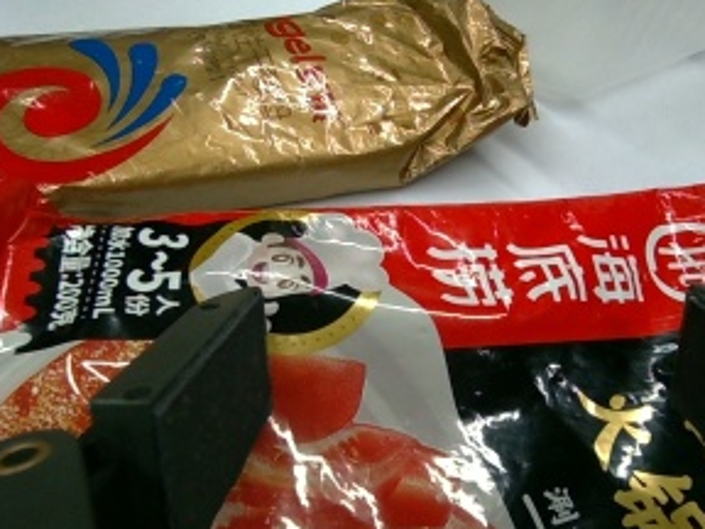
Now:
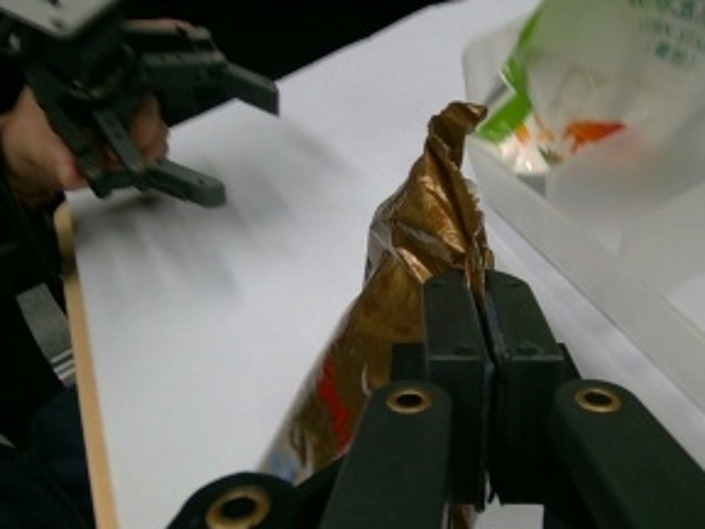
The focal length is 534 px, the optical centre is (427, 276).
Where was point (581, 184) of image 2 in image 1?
out of view
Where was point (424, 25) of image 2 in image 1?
out of view
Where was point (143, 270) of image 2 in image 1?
out of view
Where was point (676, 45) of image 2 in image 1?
out of view
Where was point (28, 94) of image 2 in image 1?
out of view
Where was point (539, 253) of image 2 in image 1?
out of view
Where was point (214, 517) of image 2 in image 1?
on the gripper
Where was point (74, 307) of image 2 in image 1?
out of view
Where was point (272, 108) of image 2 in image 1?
out of view
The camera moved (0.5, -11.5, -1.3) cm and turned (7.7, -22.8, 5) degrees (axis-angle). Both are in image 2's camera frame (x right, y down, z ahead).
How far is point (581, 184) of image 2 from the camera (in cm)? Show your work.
Same point in image 1: out of view, so can't triangulate
Depth by eye ~ 25.1 cm
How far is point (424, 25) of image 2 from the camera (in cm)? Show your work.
Same point in image 1: out of view, so can't triangulate
Depth by eye ~ 53.3 cm
